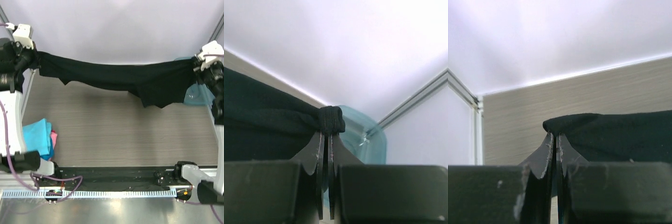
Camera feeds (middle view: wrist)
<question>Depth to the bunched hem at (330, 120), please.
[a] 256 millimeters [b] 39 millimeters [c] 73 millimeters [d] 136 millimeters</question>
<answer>[d] 136 millimeters</answer>
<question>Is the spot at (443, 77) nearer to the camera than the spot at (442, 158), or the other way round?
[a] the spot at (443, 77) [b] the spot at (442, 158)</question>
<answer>[b] the spot at (442, 158)</answer>
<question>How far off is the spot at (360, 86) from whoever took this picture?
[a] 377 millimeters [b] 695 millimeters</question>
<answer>[b] 695 millimeters</answer>
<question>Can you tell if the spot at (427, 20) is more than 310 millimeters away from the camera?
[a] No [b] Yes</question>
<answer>[b] Yes</answer>
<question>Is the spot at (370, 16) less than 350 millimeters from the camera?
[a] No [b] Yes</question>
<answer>[a] No</answer>
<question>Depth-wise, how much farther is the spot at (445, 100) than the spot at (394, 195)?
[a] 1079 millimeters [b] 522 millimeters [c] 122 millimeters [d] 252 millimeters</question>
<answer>[b] 522 millimeters</answer>
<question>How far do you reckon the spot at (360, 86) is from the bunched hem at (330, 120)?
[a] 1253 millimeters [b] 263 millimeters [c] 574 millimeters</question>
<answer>[c] 574 millimeters</answer>
